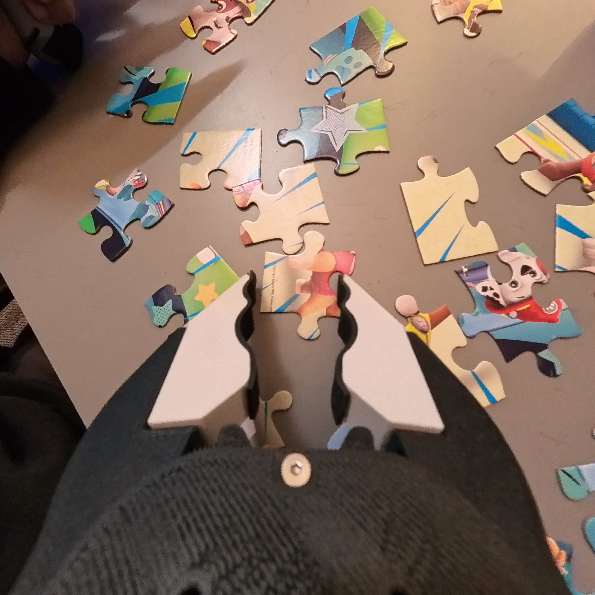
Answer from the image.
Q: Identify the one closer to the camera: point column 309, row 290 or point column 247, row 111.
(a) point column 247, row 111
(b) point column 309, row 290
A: b
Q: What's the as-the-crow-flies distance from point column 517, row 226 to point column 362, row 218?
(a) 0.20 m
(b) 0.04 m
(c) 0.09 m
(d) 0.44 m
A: c
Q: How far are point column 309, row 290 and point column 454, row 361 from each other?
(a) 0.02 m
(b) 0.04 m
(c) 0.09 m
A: c
